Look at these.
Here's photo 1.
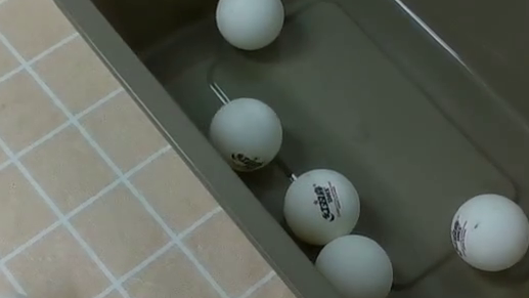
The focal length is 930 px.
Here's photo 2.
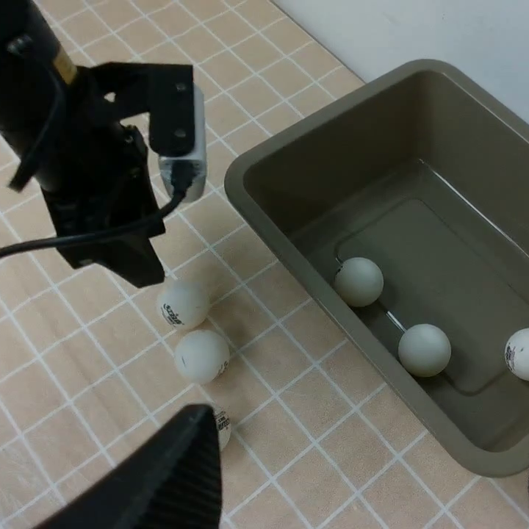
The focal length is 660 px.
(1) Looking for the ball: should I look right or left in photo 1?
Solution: right
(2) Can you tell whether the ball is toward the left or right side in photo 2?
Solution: right
